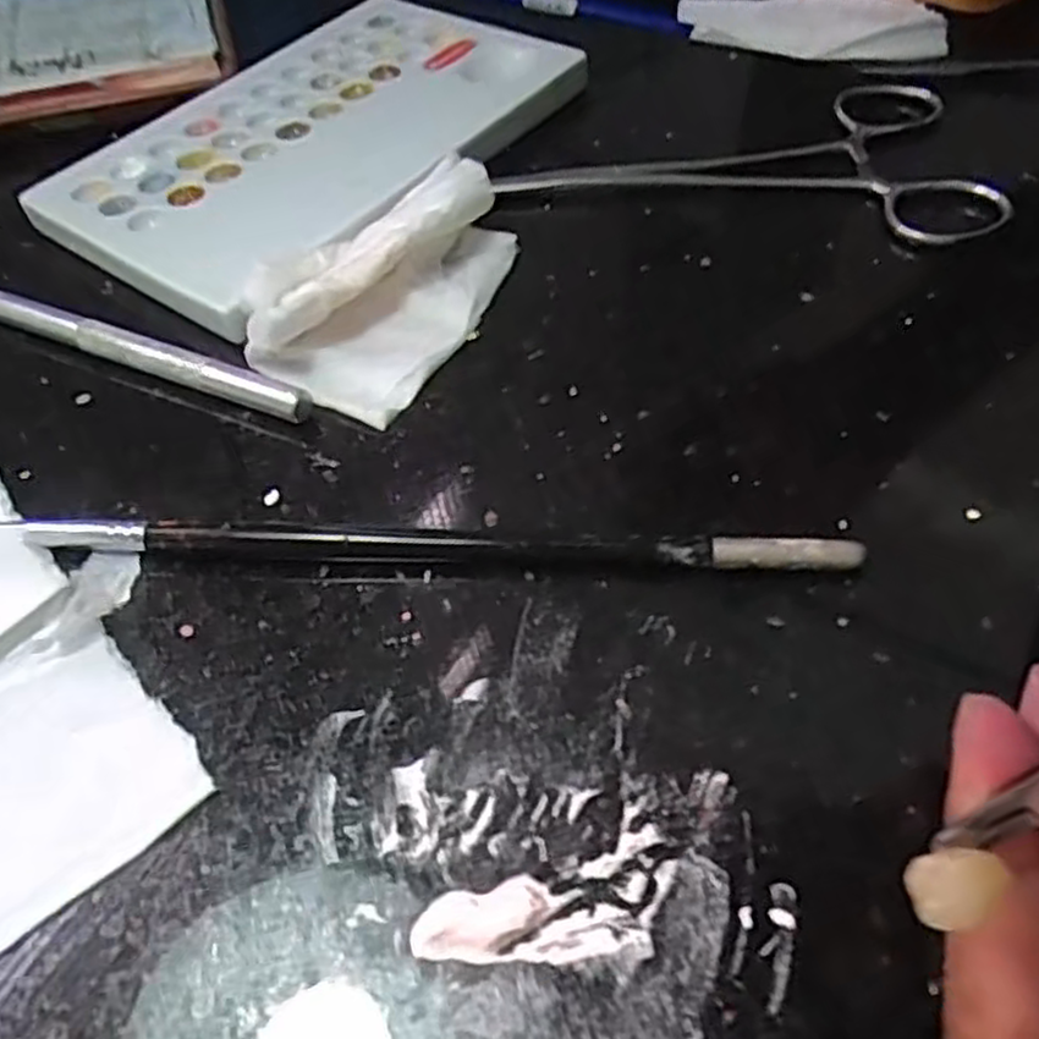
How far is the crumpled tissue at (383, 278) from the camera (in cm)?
22.0
